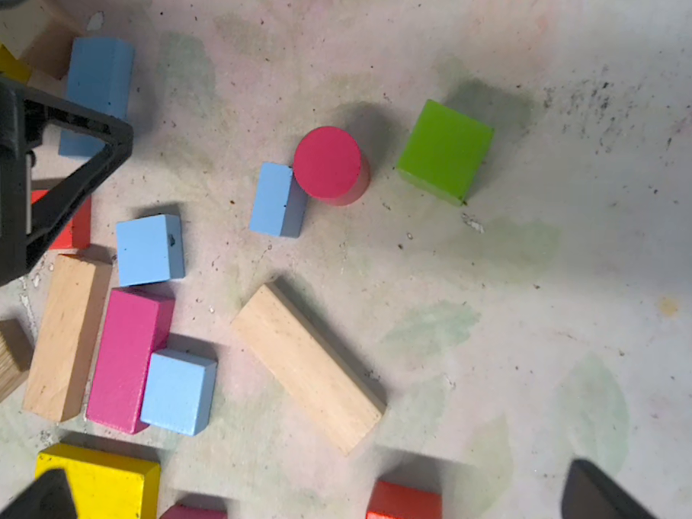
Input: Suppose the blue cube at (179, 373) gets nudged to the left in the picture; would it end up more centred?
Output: no
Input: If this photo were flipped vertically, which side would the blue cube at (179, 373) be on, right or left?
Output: left
